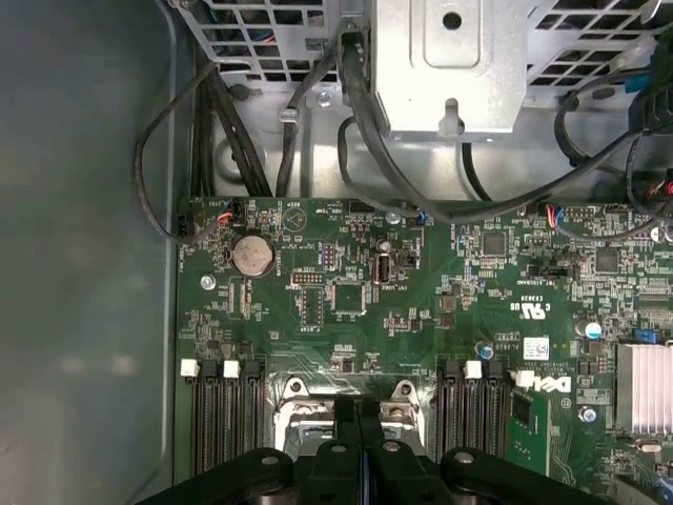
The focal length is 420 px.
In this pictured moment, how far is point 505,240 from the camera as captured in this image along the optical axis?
212 mm

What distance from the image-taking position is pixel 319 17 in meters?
0.162

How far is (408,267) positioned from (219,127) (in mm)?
128

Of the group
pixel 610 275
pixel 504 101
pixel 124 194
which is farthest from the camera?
pixel 610 275

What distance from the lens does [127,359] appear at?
17.2 centimetres

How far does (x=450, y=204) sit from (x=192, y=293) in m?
0.139

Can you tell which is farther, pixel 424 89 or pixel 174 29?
pixel 174 29

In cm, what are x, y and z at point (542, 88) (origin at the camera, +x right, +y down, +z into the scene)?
(11.2, -9.0, 22.2)

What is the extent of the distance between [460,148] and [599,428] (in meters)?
0.161

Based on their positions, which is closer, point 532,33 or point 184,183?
point 532,33

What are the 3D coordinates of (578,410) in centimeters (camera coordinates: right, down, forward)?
(12.5, 7.8, 21.0)

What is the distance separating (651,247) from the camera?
0.211 meters

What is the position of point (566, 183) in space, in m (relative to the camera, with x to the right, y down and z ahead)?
(0.111, -0.035, 0.199)

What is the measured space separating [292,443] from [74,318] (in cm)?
11.9

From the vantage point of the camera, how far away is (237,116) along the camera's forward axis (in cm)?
22.1

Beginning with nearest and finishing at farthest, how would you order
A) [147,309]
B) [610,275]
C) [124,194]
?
[124,194] → [147,309] → [610,275]

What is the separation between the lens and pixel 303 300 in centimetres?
21.3

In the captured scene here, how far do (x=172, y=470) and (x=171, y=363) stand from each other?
56mm

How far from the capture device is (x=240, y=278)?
0.703 ft

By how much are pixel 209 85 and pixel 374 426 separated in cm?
18.5

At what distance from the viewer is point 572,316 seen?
0.211 m

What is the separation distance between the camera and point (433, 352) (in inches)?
8.34

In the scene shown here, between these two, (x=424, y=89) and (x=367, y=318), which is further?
(x=367, y=318)
